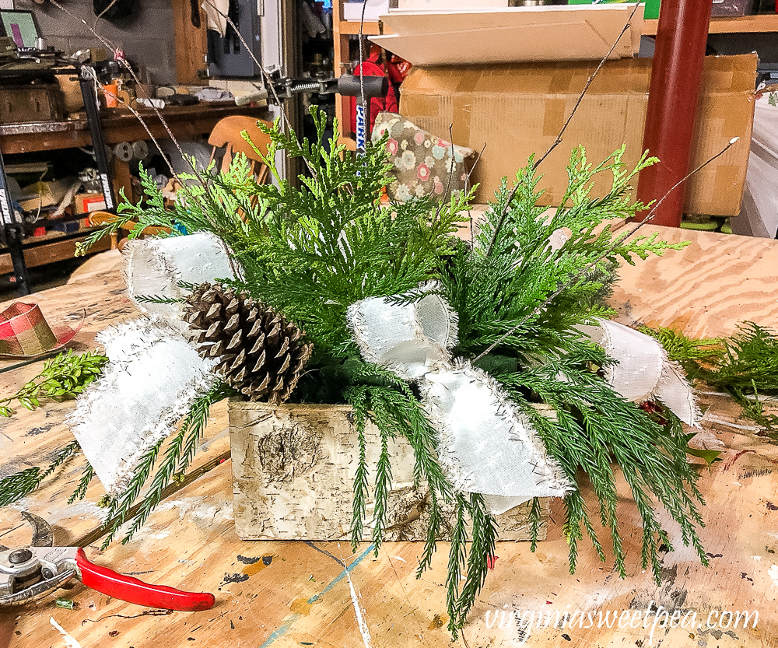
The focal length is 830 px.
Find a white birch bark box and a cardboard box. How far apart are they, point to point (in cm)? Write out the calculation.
White birch bark box: pixel (322, 478), depth ≈ 82.0 cm
Cardboard box: pixel (596, 122), depth ≈ 184.4 cm
Difference across the image ≈ 79.4 cm
Depth difference = 184.4 − 82.0 = 102.4 cm
Total distance = √(difference across the image² + depth difference²) = √(79.4² + 102.4²) = 129.6 cm
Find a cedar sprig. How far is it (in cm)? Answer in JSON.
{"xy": [163, 470], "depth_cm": 74.9}
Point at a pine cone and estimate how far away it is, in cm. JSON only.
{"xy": [247, 342], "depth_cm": 73.5}
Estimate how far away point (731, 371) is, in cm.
113.6
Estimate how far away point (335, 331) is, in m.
0.831
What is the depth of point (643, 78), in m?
1.790
